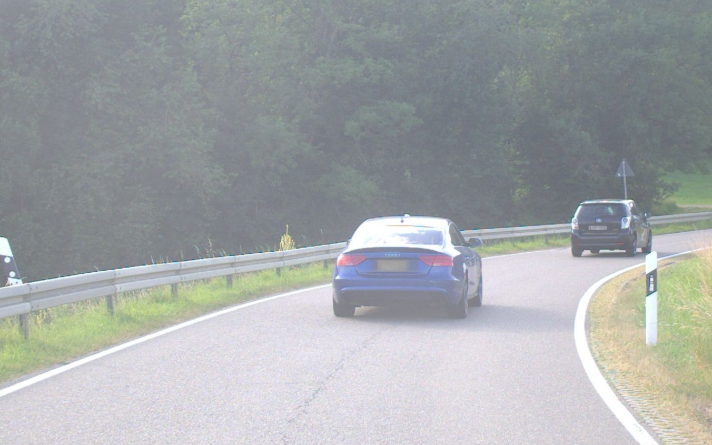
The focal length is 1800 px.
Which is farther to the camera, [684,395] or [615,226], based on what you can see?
[615,226]

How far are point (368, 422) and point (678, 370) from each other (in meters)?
4.51

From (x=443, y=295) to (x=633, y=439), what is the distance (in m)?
10.9

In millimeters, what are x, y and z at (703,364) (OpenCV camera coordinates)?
(3217, 1302, 16748)

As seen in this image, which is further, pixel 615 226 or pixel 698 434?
pixel 615 226

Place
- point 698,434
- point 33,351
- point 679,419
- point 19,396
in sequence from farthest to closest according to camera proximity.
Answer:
point 33,351, point 19,396, point 679,419, point 698,434

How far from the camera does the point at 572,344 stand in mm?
20255

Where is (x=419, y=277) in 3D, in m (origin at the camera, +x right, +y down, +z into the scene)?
(0.82, 0.70, 23.15)

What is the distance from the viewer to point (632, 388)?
1560 centimetres

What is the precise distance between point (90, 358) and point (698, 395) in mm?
6441

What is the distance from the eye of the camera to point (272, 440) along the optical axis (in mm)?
11865

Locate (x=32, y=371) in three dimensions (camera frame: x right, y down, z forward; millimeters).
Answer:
(-2966, 1355, 16528)

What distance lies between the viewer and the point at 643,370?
17134 mm

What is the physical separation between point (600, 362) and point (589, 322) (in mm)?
6272

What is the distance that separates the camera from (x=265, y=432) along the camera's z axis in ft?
40.5

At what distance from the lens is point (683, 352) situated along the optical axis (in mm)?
18105

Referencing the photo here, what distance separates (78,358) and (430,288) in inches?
248

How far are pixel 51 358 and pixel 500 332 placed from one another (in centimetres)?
648

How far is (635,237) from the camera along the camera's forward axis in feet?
163

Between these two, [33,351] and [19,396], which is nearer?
[19,396]

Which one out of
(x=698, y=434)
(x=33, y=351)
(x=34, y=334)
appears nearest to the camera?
(x=698, y=434)

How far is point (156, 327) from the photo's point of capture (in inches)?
861

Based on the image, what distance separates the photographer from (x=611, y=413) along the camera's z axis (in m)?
13.8
